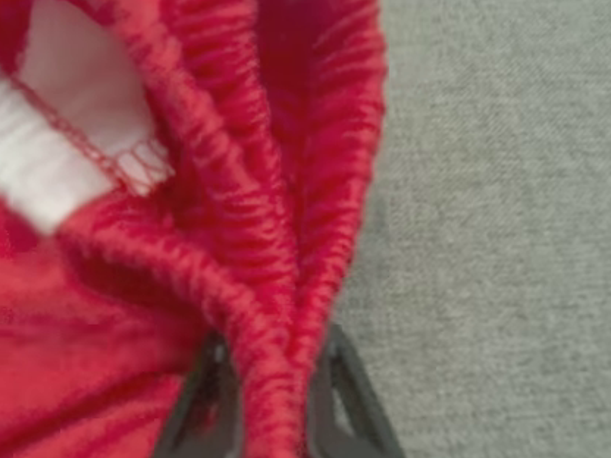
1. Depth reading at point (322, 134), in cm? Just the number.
10.5
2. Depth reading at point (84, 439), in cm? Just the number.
9.2
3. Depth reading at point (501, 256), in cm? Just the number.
12.4
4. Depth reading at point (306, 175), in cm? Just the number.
10.4
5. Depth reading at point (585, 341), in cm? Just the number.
11.4
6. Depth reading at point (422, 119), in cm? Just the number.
14.4
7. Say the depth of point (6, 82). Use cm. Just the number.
10.0
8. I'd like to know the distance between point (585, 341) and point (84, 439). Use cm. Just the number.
7.6
